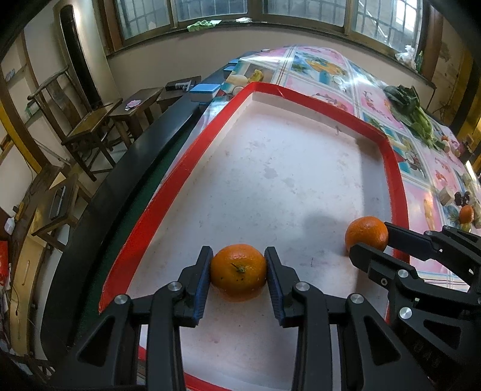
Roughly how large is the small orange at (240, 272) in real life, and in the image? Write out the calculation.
Physical span ≈ 3.0 cm
Endpoints: (210, 272), (266, 272)
Span in the image = 266 - 210 = 56 px
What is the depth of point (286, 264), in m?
0.119
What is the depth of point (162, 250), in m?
0.121
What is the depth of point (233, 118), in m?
0.183
